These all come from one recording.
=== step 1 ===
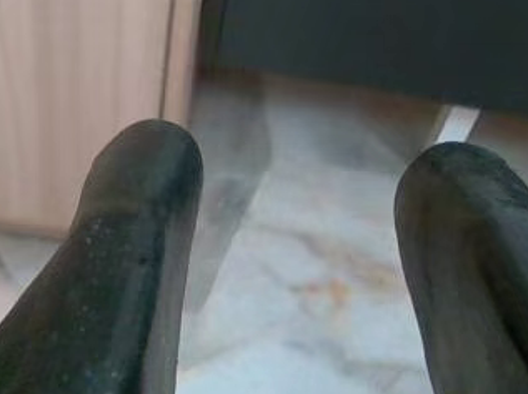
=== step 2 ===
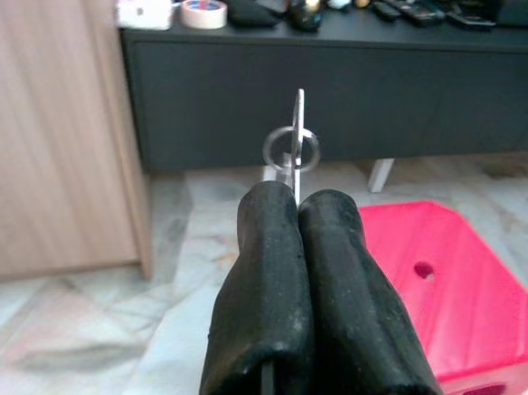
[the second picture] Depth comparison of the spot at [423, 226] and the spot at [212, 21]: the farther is the spot at [212, 21].
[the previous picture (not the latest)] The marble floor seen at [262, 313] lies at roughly 82.1 centimeters from the camera.
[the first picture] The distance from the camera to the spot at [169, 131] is 10.1 centimeters.
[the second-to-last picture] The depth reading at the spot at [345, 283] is 87.8 centimeters.
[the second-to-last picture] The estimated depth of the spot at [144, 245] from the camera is 7.0 centimeters.
